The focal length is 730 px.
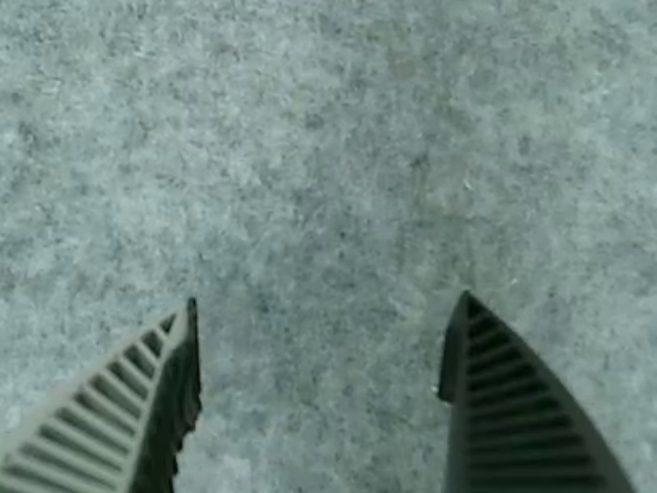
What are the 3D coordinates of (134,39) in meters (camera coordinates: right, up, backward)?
(-0.042, 0.045, -0.155)

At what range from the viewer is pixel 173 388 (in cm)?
10.9

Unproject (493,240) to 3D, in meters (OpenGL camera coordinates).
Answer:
(0.037, 0.002, -0.172)

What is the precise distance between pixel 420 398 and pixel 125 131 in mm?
86

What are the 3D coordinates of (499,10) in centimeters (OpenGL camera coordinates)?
(4.1, 5.6, -17.8)

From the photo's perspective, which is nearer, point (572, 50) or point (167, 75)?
point (167, 75)

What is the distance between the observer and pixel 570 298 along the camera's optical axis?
0.577 ft

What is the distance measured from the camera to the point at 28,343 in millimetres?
144

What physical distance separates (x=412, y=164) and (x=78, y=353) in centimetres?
8.4

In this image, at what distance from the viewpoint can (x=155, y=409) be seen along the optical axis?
3.93 inches

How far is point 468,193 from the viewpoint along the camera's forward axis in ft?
0.564

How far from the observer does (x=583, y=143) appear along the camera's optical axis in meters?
0.181

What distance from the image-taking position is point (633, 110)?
0.607 ft

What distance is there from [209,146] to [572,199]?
3.39 inches

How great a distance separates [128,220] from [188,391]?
0.048m

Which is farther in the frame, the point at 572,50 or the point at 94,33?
the point at 572,50

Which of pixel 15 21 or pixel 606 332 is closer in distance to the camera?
pixel 15 21

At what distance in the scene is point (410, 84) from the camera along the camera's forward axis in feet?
0.561

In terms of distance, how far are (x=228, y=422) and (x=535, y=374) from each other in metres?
0.068

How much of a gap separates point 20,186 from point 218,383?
0.058 m

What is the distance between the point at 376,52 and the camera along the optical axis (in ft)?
0.557
